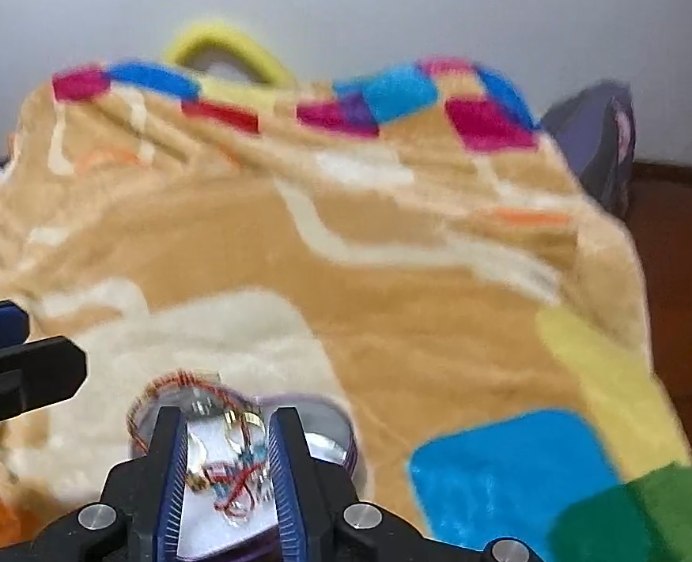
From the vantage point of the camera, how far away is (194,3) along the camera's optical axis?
1.172 m

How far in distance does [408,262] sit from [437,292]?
3.2cm

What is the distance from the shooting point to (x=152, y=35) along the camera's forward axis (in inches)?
48.29

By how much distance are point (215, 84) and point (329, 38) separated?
26.43 inches

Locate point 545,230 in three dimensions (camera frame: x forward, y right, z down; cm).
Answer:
(42.0, 18.4, -4.6)

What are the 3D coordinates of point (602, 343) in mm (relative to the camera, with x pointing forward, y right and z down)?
(282, 168, 36)

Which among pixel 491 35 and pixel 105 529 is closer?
pixel 105 529

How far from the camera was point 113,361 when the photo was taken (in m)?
0.273

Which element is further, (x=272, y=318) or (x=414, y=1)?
(x=414, y=1)

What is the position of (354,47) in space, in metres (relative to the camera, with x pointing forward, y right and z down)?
(1.277, 0.055, -0.656)

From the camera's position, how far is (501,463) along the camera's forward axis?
0.709ft

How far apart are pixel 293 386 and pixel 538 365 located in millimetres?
137

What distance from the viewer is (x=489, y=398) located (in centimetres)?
24.4

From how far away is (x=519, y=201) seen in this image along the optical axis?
1.635 ft

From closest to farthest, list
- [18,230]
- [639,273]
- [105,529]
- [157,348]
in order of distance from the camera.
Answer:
[105,529] < [157,348] < [639,273] < [18,230]

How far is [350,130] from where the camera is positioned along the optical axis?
0.662 m

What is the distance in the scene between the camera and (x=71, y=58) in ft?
4.082

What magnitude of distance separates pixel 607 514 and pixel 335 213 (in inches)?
10.44

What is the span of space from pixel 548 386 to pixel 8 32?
169.8 cm

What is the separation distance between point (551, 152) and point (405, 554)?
0.600 meters

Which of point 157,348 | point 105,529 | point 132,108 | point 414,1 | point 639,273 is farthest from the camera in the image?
point 414,1

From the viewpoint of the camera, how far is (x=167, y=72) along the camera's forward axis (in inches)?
27.07

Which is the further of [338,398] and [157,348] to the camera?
[157,348]
